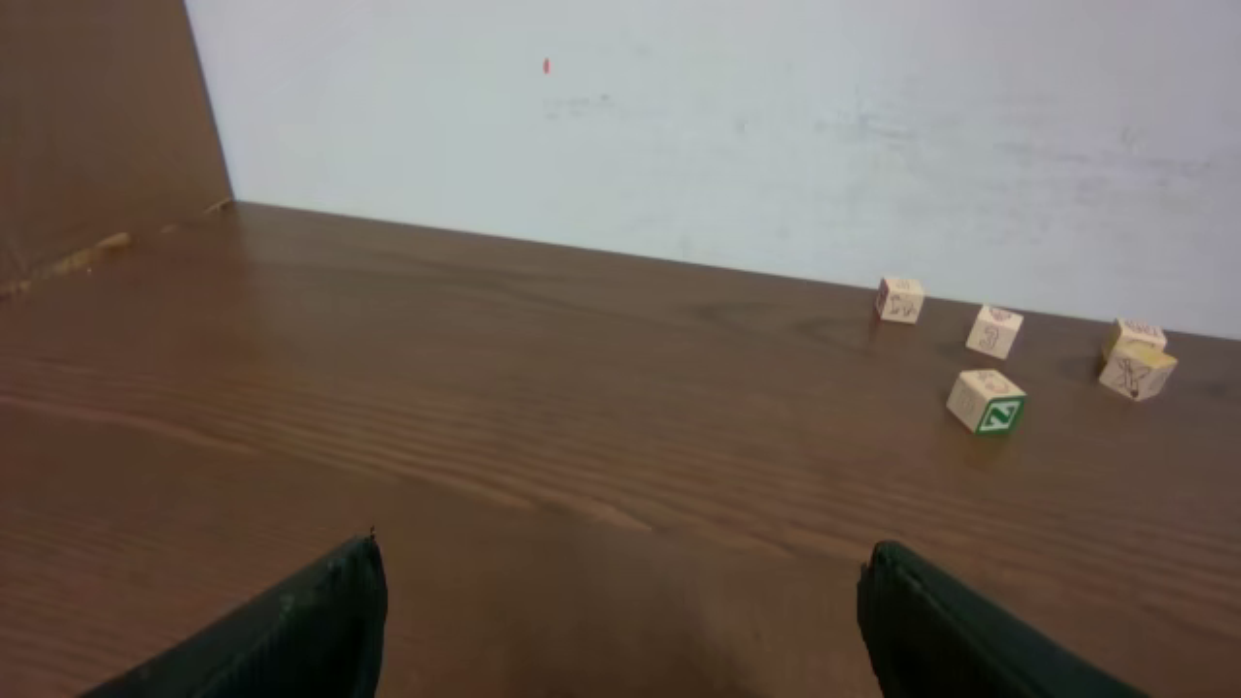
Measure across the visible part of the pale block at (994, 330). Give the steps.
True size ~ 3.6 cm
Endpoints: (985, 352), (1004, 310)
Size in the image = sqrt((1004 - 985)**2 + (352 - 310)**2) = 46 px
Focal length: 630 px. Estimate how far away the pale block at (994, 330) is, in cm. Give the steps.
Depth = focal length * true size / size in the image = 630 * 3.6 / 46 = 49.3 cm
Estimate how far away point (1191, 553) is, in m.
0.329
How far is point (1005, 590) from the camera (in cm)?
30.0
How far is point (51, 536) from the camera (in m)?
0.295
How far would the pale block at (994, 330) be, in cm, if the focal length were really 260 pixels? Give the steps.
Depth = focal length * true size / size in the image = 260 * 3.6 / 46 = 20.3 cm
